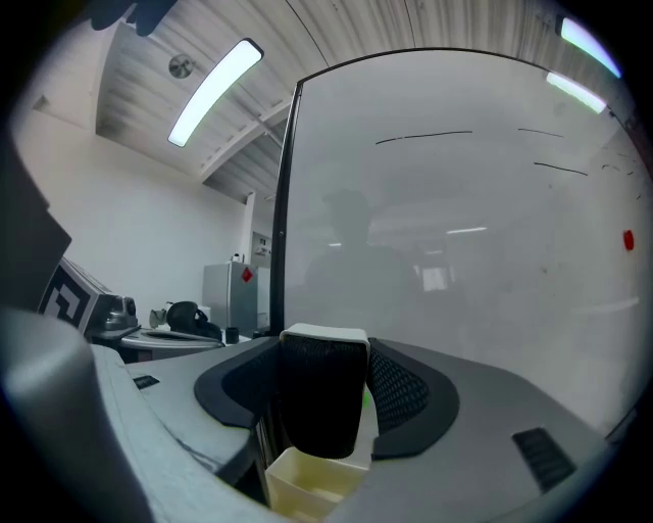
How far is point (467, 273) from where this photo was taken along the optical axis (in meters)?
0.102

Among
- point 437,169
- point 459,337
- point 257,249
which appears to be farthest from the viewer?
point 257,249

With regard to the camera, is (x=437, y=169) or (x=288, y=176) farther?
(x=288, y=176)

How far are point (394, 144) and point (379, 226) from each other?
0.350 ft

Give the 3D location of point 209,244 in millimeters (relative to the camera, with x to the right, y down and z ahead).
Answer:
(-1892, -272, 2186)

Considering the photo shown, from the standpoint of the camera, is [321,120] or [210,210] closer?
[321,120]

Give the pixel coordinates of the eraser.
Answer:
(322, 393)

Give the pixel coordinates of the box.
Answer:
[306, 488]

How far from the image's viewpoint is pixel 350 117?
18.0cm

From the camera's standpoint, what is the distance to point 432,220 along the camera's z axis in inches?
4.74

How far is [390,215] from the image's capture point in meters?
0.137

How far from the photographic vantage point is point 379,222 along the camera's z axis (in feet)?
0.459

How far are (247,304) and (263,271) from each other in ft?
3.227

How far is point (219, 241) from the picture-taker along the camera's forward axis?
92.99 inches

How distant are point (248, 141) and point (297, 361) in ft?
7.491

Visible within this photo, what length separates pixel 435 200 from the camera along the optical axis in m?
0.121

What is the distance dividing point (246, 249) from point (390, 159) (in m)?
2.955

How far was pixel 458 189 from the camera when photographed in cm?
11.3

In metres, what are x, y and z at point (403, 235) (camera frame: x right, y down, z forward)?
(0.070, -0.023, 0.129)
